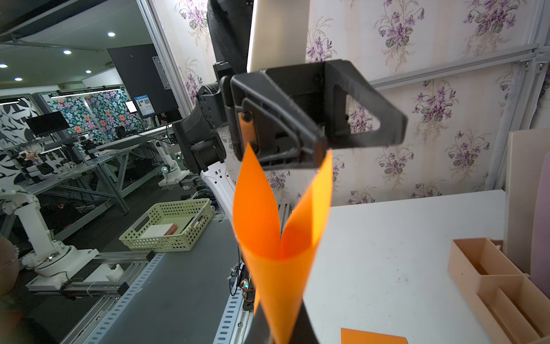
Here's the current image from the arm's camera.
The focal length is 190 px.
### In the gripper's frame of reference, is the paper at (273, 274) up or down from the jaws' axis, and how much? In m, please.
up: 0.042 m

